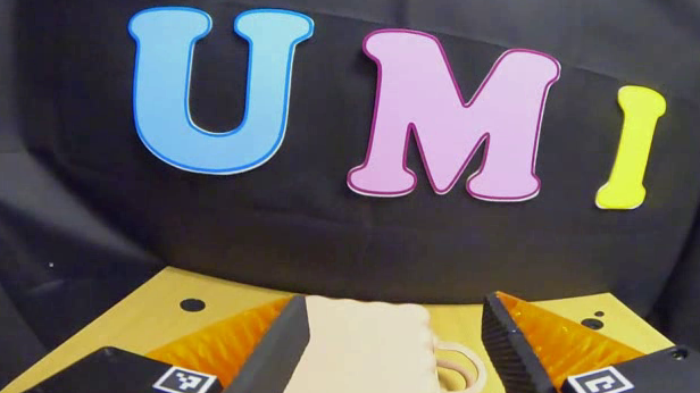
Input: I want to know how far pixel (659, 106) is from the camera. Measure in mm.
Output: The depth is 582 millimeters.
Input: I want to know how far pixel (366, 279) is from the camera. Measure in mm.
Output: The depth is 770 millimeters.
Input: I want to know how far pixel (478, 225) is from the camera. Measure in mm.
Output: The depth is 675 millimeters.
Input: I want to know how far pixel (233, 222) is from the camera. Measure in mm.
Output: The depth is 697 millimeters.
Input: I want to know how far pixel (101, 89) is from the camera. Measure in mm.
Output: The depth is 571 millimeters.
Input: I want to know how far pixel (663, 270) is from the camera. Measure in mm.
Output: The depth is 739 millimeters.
